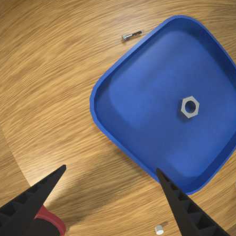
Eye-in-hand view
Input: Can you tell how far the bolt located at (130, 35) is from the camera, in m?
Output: Somewhere near 0.215 m.
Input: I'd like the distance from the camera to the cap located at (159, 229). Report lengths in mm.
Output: The depth is 238 mm.
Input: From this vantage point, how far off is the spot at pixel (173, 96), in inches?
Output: Looks like 9.0 in.
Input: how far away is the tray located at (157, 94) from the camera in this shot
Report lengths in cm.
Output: Its depth is about 22.8 cm.
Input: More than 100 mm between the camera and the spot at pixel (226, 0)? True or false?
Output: true
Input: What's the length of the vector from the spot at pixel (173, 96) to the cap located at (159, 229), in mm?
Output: It's about 277 mm.
